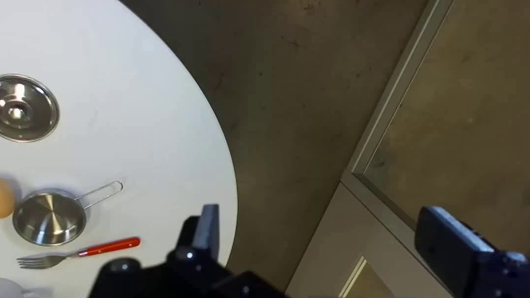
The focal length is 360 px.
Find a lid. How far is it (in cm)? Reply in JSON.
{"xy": [18, 111], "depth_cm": 46.6}
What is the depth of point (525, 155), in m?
1.658
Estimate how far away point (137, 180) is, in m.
0.547
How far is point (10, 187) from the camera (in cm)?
49.5
